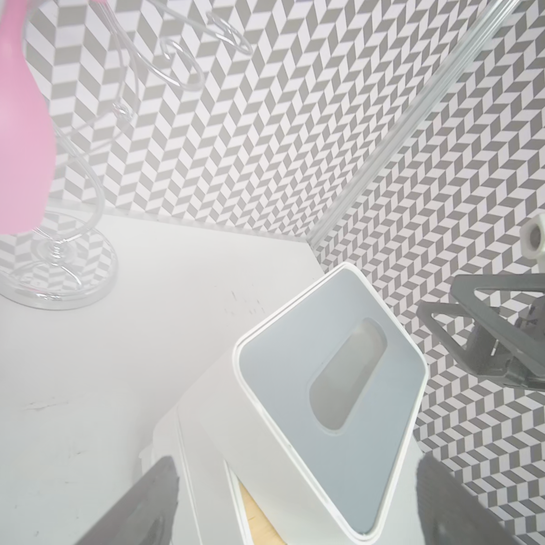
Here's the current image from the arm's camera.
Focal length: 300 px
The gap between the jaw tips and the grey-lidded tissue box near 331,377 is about 12.8 cm.
